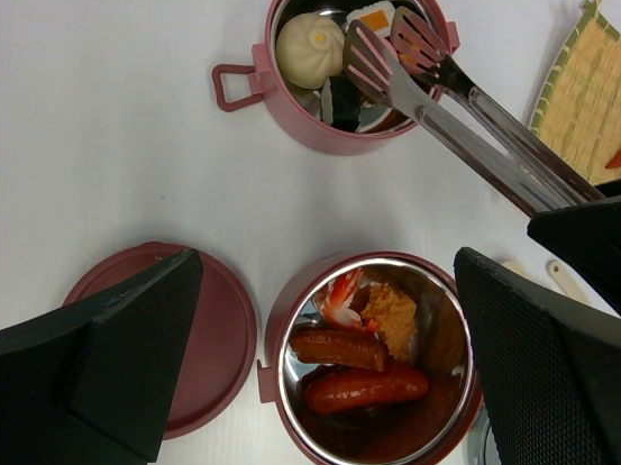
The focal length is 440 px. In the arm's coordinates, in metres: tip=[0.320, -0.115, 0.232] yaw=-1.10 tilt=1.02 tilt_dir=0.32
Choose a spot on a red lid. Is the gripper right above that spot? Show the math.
Red lid: pixel (219, 354)
Going straight down, the gripper lands at: (263, 260)
Offset right in the image ≈ -0.034 m
Offset up in the image ≈ -0.074 m
Image right, in the arm's axes = (cos(yaw), sin(yaw)) = (cos(-1.10), sin(-1.10)) = (0.454, -0.891)
Image up, in the arm's axes = (-sin(yaw), cos(yaw)) = (0.891, 0.454)
Move = offset right · image right + offset up · image up = -0.034 · (0.454, -0.891) + (-0.074) · (0.891, 0.454) = (-0.081, -0.003) m
New position = tip + move = (0.320, -0.115) + (-0.081, -0.003) = (0.239, -0.118) m
Distance to move = √((-0.081)² + (-0.003)²) = 0.081 m
Lined up (within 0.02 m)? 0.081 ≥ 0.02, so no
